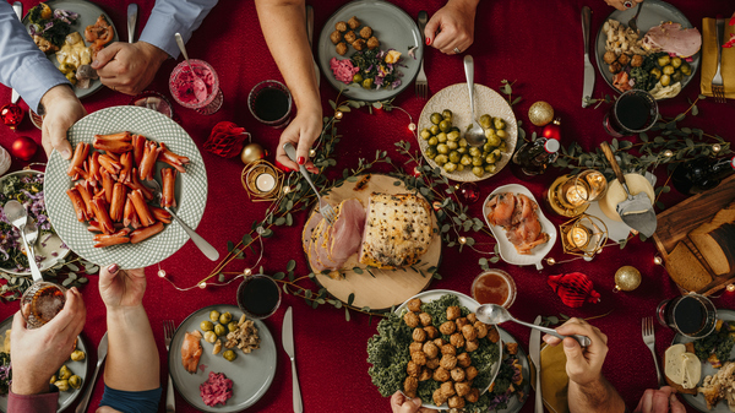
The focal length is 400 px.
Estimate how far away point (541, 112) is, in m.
2.371
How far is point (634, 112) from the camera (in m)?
2.281
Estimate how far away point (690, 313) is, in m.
2.104
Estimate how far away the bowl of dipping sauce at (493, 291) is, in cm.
224.2
